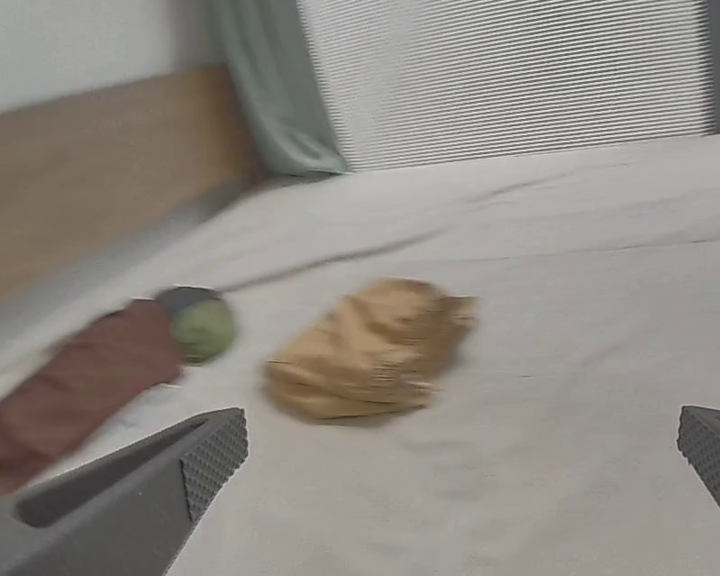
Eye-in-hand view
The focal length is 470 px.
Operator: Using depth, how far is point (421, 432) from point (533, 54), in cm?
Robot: roughly 123.0cm
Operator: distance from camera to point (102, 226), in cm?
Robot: Looks like 118.9cm.
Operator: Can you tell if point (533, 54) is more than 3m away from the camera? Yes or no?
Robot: no
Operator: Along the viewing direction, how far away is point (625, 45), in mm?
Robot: Around 1123mm.
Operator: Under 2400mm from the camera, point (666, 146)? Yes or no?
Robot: yes
